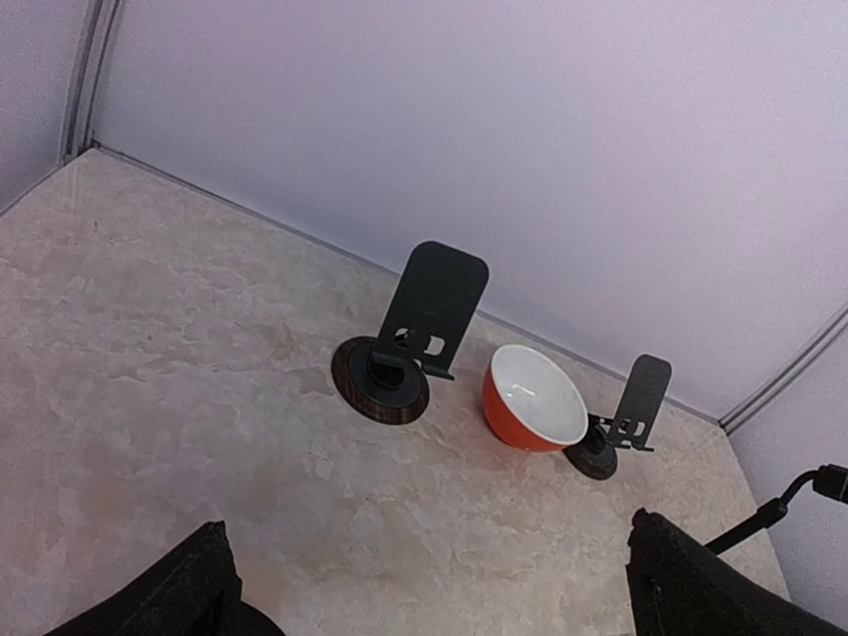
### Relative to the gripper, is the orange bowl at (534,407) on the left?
nope

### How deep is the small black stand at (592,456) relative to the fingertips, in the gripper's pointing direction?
287 mm more.

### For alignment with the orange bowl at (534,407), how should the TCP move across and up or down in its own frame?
The in-plane displacement from the gripper axis to the orange bowl at (534,407) amounts to 112 mm to the right and 197 mm down.

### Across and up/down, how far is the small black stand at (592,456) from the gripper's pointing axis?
It's 179 mm to the right and 247 mm down.

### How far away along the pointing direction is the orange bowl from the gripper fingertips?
Estimated 312 mm.

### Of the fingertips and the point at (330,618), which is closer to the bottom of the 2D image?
The point at (330,618) is closer to the bottom edge than the fingertips.

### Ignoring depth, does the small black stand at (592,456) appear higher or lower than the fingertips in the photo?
The small black stand at (592,456) is higher in the photo.

